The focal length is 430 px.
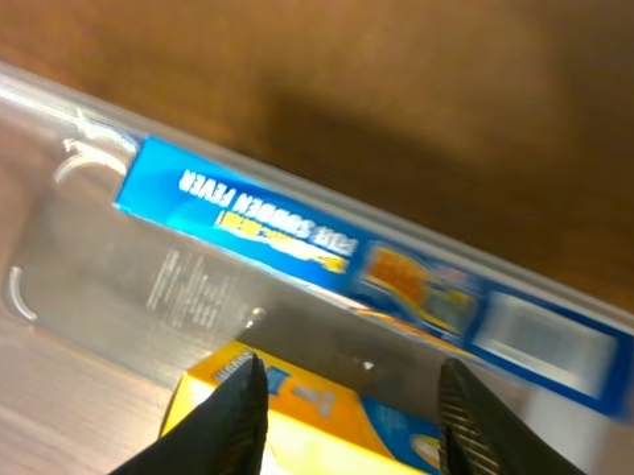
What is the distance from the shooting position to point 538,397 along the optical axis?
22.1 centimetres

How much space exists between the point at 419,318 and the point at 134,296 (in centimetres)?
18.2

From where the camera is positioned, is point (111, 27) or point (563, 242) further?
point (111, 27)

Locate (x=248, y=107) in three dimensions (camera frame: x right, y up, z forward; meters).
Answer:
(-0.039, 0.076, 0.255)

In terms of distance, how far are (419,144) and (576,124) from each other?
0.297 ft

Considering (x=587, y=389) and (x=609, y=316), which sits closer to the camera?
(x=587, y=389)

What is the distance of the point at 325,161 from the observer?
0.809 ft

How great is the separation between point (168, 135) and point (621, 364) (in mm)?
247

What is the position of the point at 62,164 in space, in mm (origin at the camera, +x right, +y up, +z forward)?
(-150, 44, 266)

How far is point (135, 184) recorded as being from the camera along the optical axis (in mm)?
139

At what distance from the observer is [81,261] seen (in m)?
0.26

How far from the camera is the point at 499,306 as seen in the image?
0.426ft

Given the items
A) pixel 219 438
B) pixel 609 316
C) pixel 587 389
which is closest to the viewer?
pixel 219 438

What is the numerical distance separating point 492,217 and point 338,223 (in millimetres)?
134

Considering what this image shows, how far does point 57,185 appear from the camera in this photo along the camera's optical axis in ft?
0.87

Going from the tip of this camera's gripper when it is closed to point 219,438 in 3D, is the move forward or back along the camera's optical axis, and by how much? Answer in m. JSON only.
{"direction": "back", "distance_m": 0.031}

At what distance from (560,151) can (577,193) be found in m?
0.03

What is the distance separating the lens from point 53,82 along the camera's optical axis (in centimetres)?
27.2

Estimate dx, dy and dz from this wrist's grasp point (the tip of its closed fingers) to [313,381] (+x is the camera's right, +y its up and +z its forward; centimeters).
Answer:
(-0.9, -4.2, 13.2)

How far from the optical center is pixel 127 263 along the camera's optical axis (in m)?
0.26

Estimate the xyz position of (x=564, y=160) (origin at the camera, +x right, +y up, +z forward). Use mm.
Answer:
(140, 44, 230)

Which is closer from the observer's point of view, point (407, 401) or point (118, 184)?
point (407, 401)

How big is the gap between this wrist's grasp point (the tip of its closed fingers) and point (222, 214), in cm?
7.0

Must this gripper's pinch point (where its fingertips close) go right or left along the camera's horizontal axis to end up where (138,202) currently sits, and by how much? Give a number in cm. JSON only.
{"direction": "left", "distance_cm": 6.4}

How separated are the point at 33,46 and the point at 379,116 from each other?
0.22m

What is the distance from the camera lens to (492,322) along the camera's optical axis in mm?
130

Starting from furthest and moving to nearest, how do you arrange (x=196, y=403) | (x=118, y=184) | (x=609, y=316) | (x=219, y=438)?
(x=118, y=184), (x=609, y=316), (x=196, y=403), (x=219, y=438)
